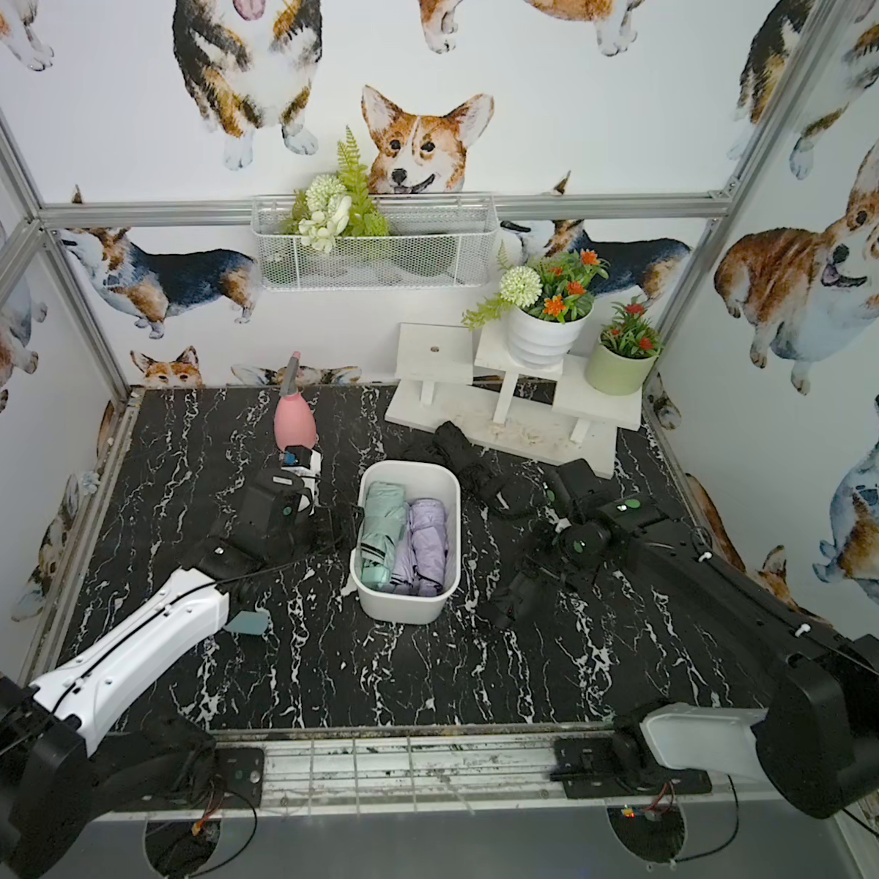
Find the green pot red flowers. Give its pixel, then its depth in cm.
(620, 358), 93.1 cm
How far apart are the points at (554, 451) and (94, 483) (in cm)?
94.4
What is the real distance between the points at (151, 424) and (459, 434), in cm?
65.6
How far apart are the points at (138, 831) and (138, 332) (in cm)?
87.4
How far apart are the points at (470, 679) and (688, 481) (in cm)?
64.7
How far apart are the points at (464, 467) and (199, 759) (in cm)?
63.9
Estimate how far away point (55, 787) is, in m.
0.391
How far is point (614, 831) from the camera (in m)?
0.713
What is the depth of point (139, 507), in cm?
104.4
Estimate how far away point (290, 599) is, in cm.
92.6
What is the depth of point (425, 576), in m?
0.892
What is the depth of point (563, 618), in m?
0.902
